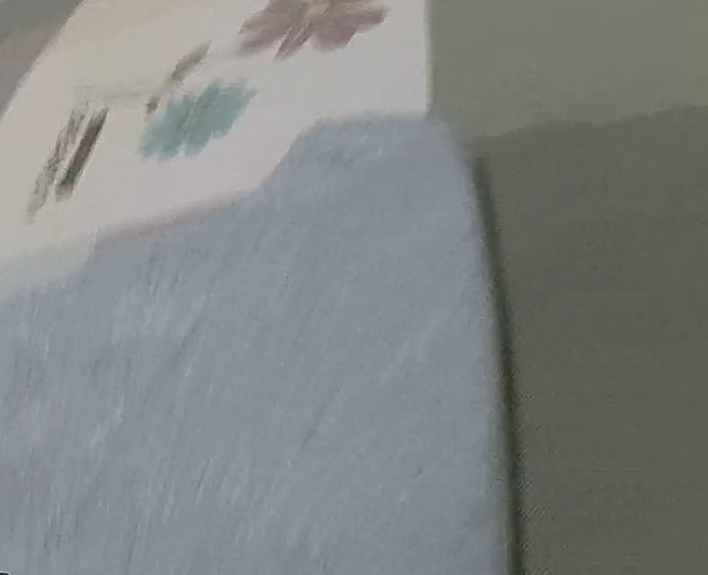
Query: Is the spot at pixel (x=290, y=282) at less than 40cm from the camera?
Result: yes
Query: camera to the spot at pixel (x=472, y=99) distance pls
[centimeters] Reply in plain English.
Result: In this image, the depth of the spot at pixel (x=472, y=99) is roughly 30.0cm.
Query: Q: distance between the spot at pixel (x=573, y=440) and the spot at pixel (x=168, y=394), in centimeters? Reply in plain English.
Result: A string stretched from the spot at pixel (x=573, y=440) to the spot at pixel (x=168, y=394) would measure 13.7cm.
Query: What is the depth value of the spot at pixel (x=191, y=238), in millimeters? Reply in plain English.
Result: The estimated depth of the spot at pixel (x=191, y=238) from the camera is 281mm.
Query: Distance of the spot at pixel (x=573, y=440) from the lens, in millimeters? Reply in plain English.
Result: From the lens, the spot at pixel (x=573, y=440) is about 182mm away.
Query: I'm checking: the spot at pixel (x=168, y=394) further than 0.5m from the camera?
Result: no
